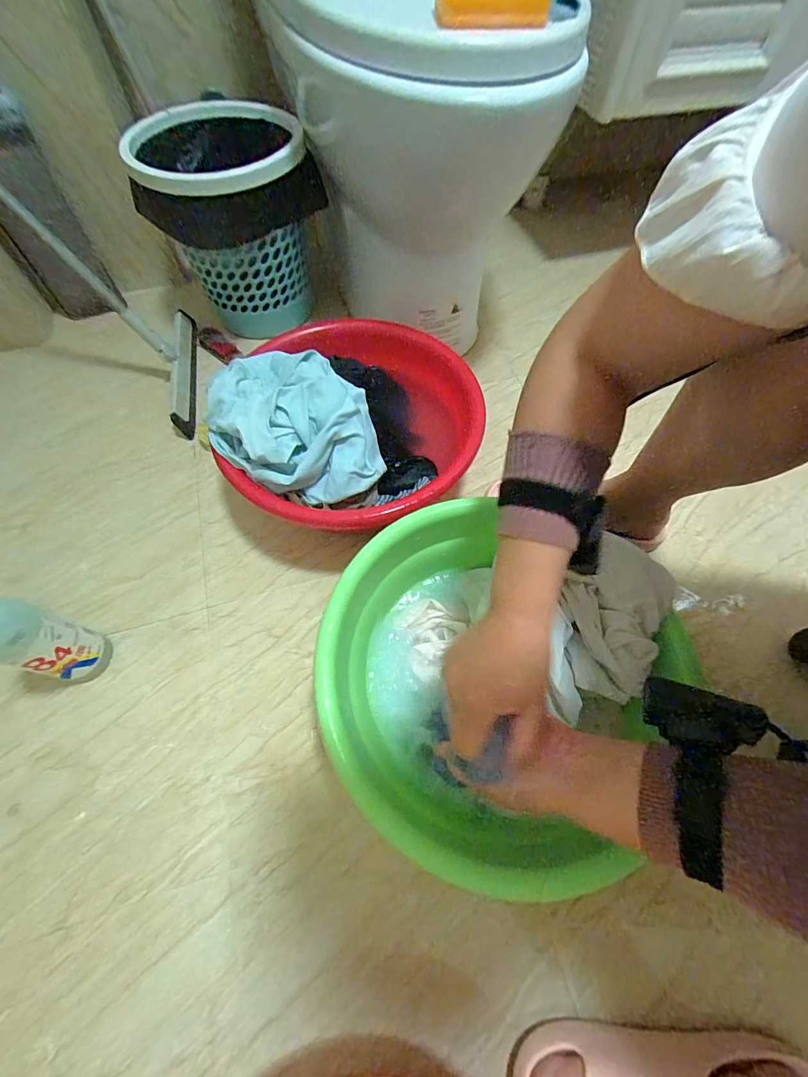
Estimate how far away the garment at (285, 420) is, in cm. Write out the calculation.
Edge pixels: (208, 429), (375, 429)
True span ≈ 21.3 cm
Span in the image = 375 − 208 = 167 px
Focal length ≈ 410 px
Distance from the camera = focal length × true span ÷ span in the image = 410 × 21.3 ÷ 167 = 52.3 cm
